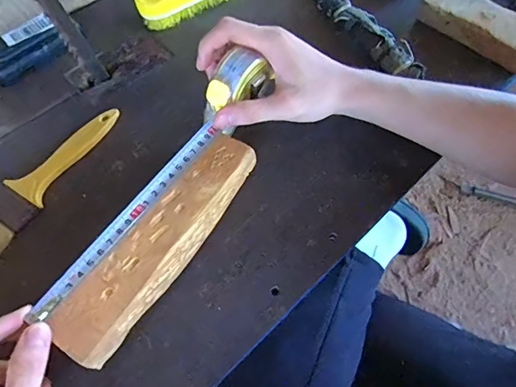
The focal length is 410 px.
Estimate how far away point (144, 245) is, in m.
0.318
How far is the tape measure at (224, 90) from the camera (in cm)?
33.2
